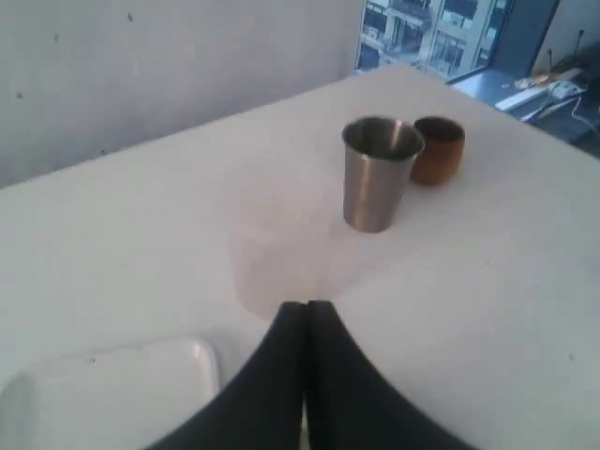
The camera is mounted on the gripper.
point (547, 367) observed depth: 42.9 centimeters
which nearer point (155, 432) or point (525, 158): point (155, 432)
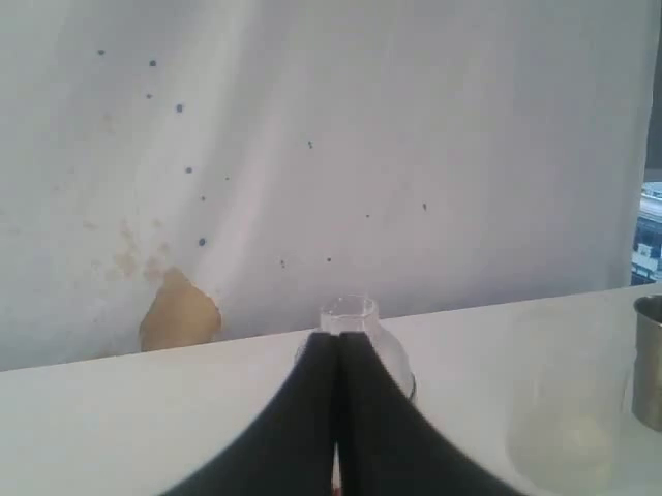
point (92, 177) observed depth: 66.8 centimeters
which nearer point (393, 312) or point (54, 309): point (54, 309)
